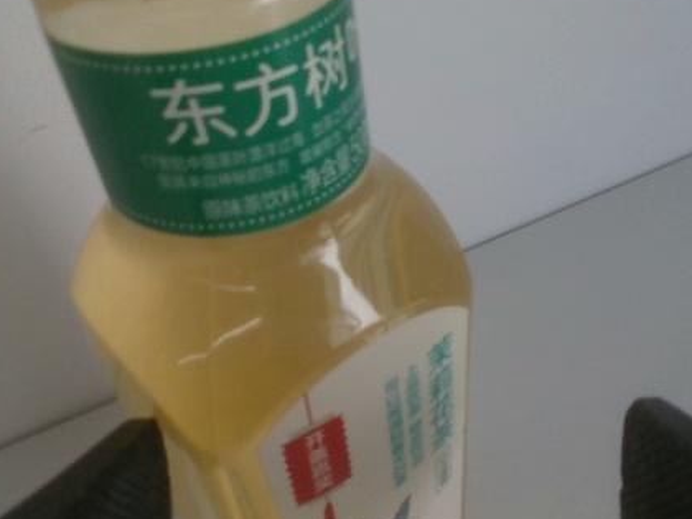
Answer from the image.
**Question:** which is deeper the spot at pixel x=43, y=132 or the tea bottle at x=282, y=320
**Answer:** the spot at pixel x=43, y=132

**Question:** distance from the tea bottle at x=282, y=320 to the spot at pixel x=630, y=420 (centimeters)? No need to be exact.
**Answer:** 6 centimeters

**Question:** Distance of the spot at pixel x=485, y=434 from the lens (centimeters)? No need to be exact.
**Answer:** 25 centimeters

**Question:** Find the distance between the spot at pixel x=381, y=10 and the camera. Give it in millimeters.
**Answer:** 240 millimeters

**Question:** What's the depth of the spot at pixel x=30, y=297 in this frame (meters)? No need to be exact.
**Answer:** 0.24 meters

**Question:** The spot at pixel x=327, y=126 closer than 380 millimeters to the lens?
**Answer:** yep

